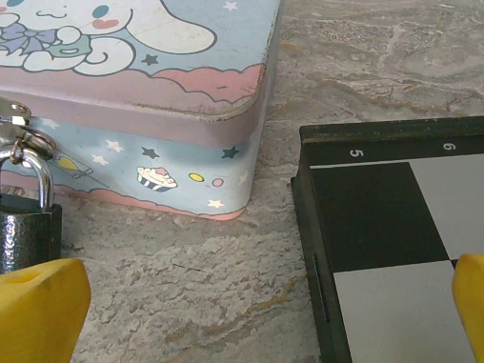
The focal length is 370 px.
The Euclidean distance from the gripper fingertips to the padlock is 105 mm.
